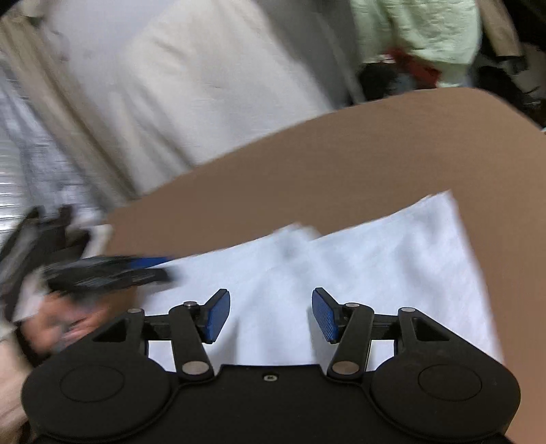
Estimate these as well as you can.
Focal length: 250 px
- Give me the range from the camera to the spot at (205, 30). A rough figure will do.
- About 0.62m.
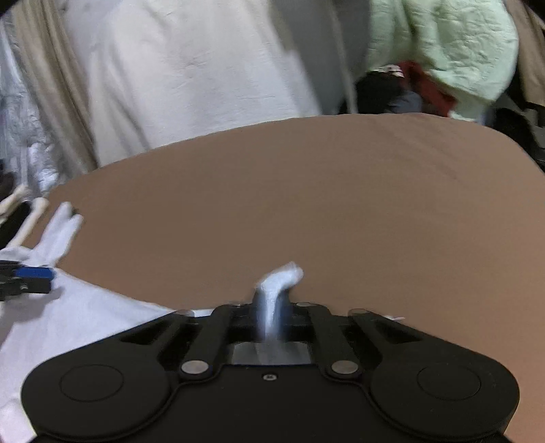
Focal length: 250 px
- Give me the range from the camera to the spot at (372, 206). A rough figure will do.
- About 0.20m.
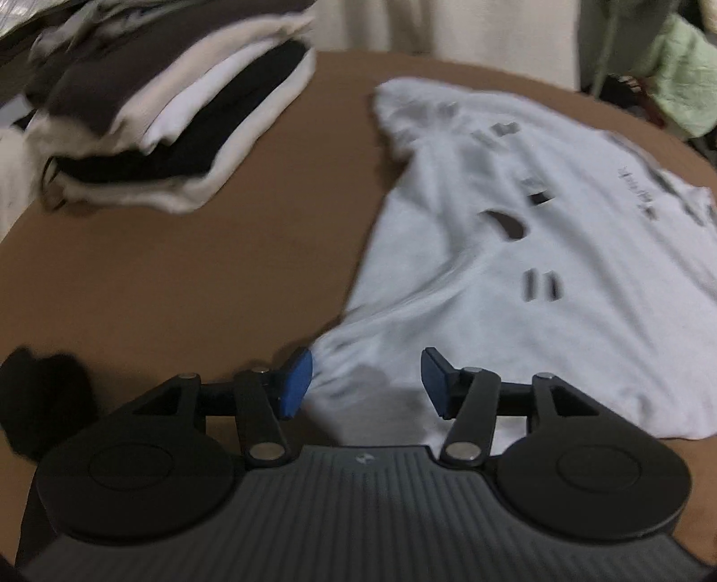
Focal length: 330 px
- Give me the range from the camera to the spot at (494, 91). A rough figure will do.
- About 0.49m.
